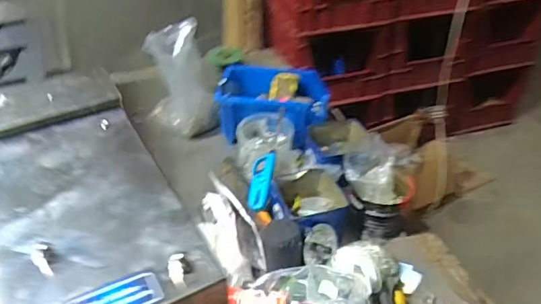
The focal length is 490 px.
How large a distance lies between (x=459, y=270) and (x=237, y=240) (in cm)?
39.8

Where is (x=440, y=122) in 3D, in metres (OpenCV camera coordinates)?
(0.762, -0.131, 2.204)

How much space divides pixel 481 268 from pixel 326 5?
4.111 ft

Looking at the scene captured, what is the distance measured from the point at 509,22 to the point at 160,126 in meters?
1.796

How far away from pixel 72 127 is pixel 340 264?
57.1cm

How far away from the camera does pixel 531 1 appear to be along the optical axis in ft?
7.244

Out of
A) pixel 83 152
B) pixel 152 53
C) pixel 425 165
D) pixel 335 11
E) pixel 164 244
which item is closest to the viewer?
pixel 164 244

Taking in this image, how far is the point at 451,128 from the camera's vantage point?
8.458ft

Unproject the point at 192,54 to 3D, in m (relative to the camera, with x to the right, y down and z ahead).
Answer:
(-0.178, -0.221, 1.114)

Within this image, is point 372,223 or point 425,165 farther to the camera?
point 425,165

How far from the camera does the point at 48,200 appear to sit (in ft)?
1.052

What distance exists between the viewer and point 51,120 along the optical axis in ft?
1.265

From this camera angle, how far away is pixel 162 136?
4.055ft

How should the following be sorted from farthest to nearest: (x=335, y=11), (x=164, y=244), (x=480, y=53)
(x=480, y=53) → (x=335, y=11) → (x=164, y=244)

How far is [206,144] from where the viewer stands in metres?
1.235

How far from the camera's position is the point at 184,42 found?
1092 millimetres

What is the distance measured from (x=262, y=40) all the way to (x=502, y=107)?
1.354 m

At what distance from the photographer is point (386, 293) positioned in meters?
0.782

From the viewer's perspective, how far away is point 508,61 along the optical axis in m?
2.419

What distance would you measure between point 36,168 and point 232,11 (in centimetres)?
191.8

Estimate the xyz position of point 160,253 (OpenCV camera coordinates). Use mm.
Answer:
(-64, 59, 287)

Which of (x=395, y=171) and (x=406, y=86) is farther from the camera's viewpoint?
(x=406, y=86)

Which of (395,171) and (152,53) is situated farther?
(152,53)
